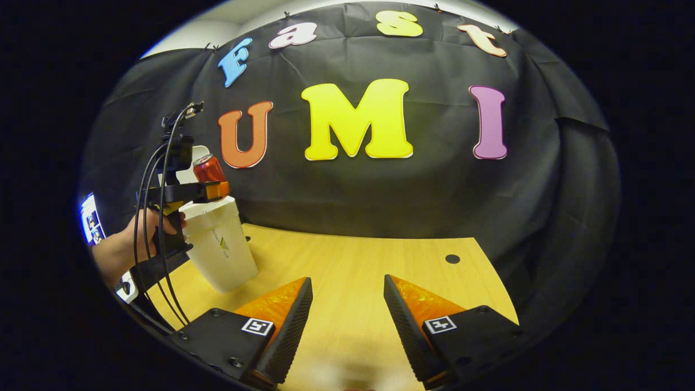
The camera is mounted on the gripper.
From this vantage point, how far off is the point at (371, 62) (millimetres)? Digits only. 473
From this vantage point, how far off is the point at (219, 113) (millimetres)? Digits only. 645
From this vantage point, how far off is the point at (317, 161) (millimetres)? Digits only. 613
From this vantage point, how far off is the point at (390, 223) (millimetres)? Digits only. 672
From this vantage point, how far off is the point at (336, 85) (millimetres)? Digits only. 520
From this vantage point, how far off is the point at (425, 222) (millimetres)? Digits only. 644
